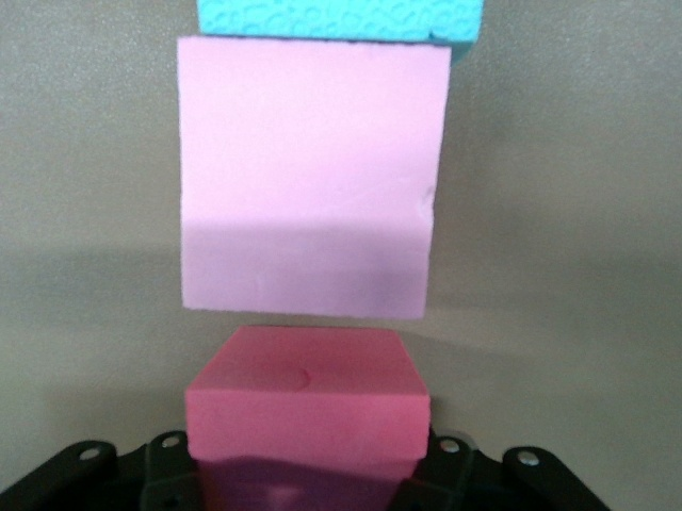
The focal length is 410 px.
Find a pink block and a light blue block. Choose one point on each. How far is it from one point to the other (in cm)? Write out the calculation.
Pink block: at (313, 137), depth ≈ 9.4 cm
Light blue block: at (434, 21), depth ≈ 8.9 cm
Gap across the image ≈ 3.6 cm
Depth gap = 9.4 - 8.9 = 0.5 cm
Distance = sqrt(gap across the image^2 + depth gap^2) = sqrt(3.6^2 + 0.5^2) = 3.6 cm
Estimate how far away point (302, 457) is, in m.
0.100
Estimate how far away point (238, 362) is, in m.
0.117
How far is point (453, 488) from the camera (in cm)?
9.0
